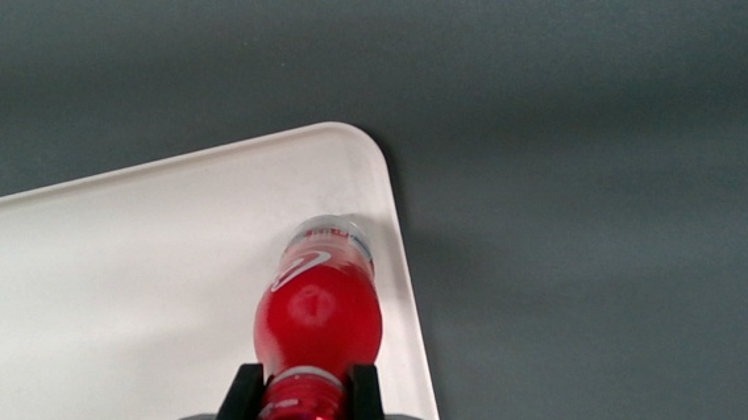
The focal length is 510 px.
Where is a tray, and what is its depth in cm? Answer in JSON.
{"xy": [79, 310], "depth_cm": 33.8}
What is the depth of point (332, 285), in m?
0.19
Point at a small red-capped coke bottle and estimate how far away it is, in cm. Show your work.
Pixel: (319, 317)
Endpoints: (258, 356), (375, 359)
Span in pixels = sqrt((375 - 258)^2 + (359 - 356)^2) = 117 px
Actual span: about 4.2 cm
Depth = focal length * actual span / span in pixels = 510 * 4.2 / 117 = 18.3 cm
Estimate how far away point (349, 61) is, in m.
0.31
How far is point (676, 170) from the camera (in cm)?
30.7
